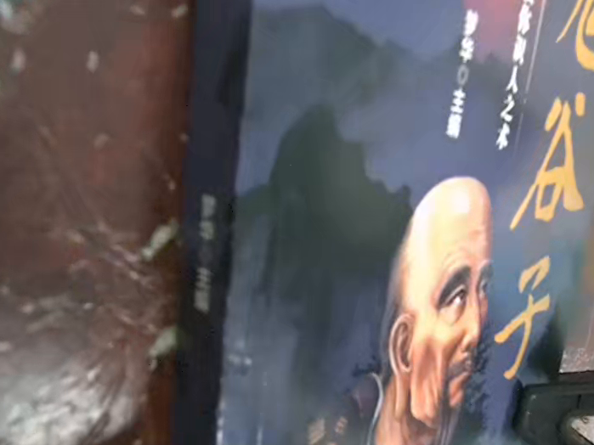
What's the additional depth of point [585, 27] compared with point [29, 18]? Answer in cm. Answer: Around 7.8 cm, I think.
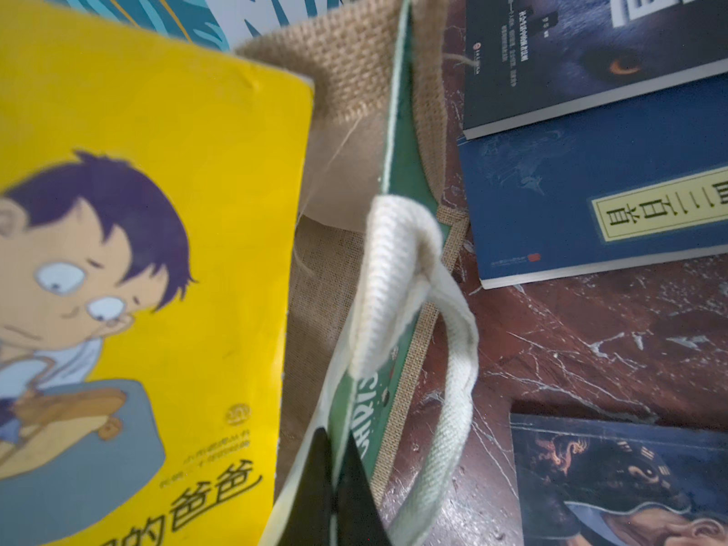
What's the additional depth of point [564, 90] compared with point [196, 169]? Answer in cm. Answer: Around 17.8 cm, I think.
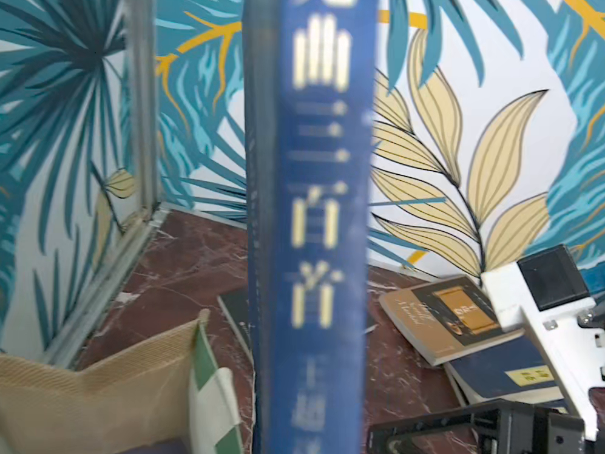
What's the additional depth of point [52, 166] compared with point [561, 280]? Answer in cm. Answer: Around 26.6 cm, I think.
